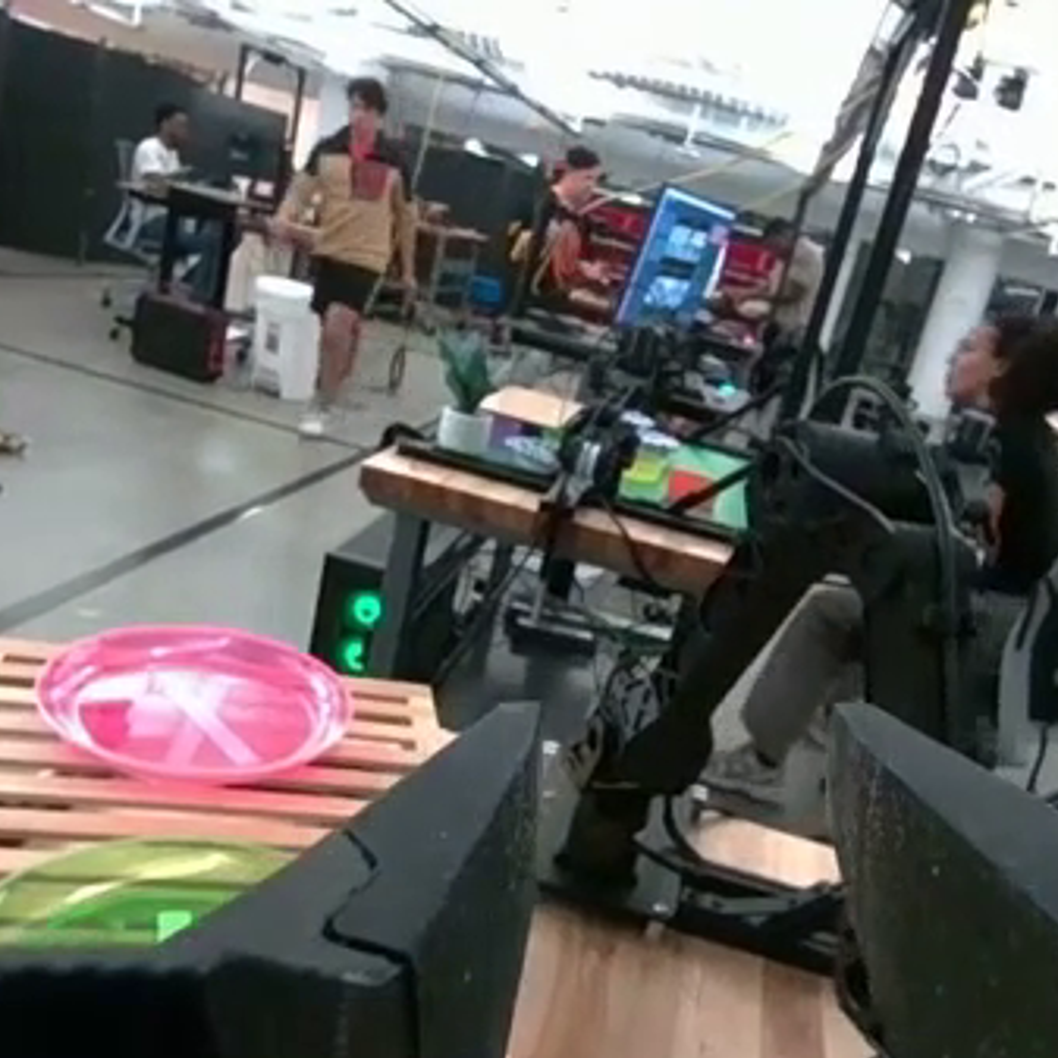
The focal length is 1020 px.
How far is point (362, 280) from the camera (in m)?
5.020
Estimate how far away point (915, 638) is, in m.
0.483
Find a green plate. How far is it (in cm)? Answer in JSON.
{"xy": [120, 893], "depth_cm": 40.7}
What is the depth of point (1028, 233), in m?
4.945
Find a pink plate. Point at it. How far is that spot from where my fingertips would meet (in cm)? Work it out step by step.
Where the fingertips would meet: pixel (700, 750), depth ~ 11.0 cm
Pink plate: pixel (199, 704), depth ~ 54.4 cm
Ahead = object depth - fingertip depth = 54.4 - 11.0 = 43.4 cm
Right of the fingertips ~ -22.8 cm
Down from the fingertips ~ 5.2 cm
Straight-line distance = sqrt(ahead**2 + right**2 + down**2) = sqrt(43.4**2 + (-22.8)**2 + 5.2**2) = 49.3 cm
